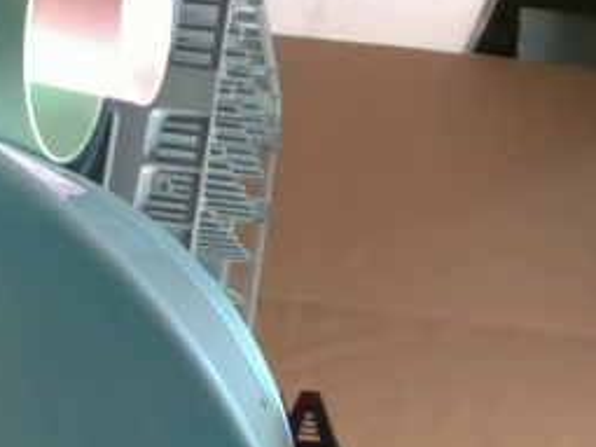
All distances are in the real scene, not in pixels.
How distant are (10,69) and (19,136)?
35 mm

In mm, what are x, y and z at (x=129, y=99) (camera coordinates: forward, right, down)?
(356, -79, -58)

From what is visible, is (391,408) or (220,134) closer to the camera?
(220,134)

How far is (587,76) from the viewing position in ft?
3.682

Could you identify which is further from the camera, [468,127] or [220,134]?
[468,127]

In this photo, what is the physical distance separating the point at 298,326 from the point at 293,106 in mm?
327

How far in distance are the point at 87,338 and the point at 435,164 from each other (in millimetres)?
1031

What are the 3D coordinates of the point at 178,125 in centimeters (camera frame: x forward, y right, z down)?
(52.8, -8.3, -6.8)

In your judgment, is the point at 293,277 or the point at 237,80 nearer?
the point at 237,80

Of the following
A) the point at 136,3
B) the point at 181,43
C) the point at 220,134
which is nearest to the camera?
the point at 136,3

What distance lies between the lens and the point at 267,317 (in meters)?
1.106

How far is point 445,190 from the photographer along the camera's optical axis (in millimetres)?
1114

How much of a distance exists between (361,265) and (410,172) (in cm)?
15.6

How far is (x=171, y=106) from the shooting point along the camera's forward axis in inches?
20.70

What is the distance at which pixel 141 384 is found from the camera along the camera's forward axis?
4.76 inches

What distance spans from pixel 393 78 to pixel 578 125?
278 mm

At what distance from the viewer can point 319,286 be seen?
110.8 centimetres

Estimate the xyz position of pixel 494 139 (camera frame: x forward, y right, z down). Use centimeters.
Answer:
(111.8, 28.7, -12.3)

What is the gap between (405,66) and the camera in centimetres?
114.2

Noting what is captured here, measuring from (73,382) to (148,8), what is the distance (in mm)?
284

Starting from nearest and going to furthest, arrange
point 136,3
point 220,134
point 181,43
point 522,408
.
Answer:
point 136,3, point 181,43, point 220,134, point 522,408

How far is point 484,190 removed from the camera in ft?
3.641

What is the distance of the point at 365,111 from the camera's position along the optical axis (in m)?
1.136
